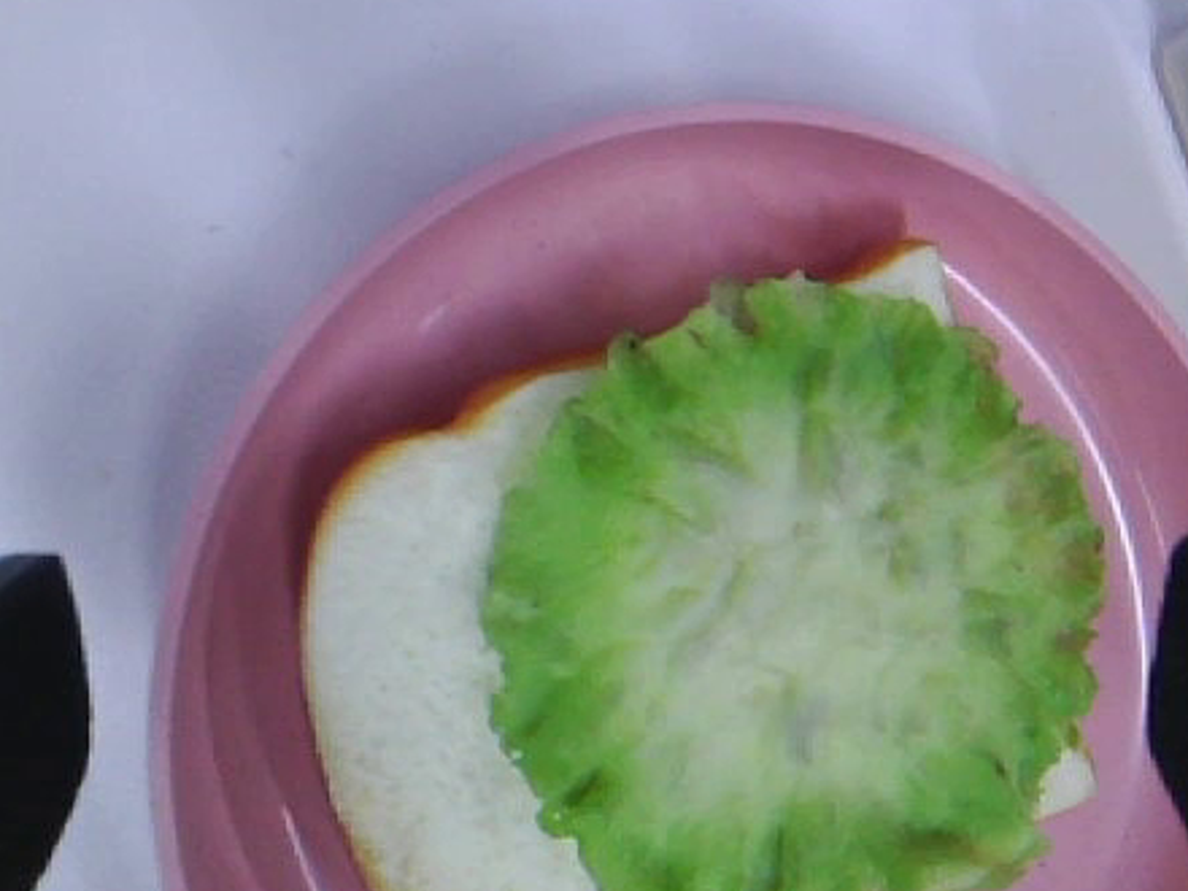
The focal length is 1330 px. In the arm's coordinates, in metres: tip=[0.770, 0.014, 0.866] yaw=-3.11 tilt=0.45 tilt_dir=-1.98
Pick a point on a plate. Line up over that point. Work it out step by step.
Plate: pixel (598, 233)
Where the gripper would land: (475, 501)
Error right in the picture ≈ 0.024 m
Error up in the picture ≈ 0.047 m
Picture right, in the arm's axes = (cos(yaw), sin(yaw)) = (cos(-3.11), sin(-3.11)) = (-1.000, -0.032)
Picture up, in the arm's axes = (-sin(yaw), cos(yaw)) = (0.032, -1.000)
Move = error right · picture right + error up · picture up = 0.024 · (-1.000, -0.032) + 0.047 · (0.032, -1.000) = (-0.022, -0.048) m
Goal = tip + move = (0.770, 0.014) + (-0.022, -0.048) = (0.748, -0.034) m
Length of the move = √((-0.022)² + (-0.048)²) = 0.053 m
Already lined up (within 0.02 m)? 0.053 ≥ 0.02, so no
